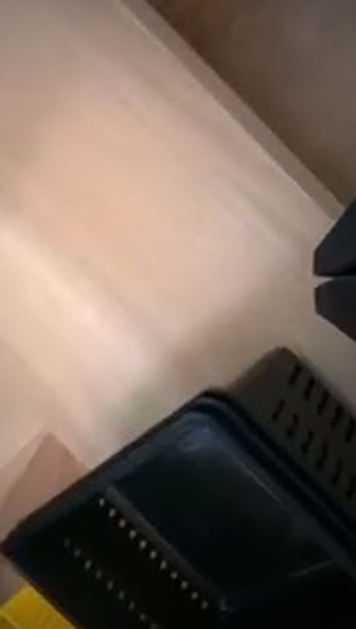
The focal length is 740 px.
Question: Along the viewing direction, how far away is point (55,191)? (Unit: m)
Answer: 0.288 m

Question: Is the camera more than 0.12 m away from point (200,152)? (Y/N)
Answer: Y

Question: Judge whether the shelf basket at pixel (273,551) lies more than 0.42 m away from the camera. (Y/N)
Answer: N

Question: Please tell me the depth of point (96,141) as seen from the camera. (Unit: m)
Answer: 0.266 m

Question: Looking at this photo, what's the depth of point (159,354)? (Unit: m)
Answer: 0.307 m

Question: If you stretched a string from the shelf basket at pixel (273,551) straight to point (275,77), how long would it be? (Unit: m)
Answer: 0.193 m

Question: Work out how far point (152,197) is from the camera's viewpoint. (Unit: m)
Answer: 0.266 m

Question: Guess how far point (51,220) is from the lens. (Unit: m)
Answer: 0.298 m

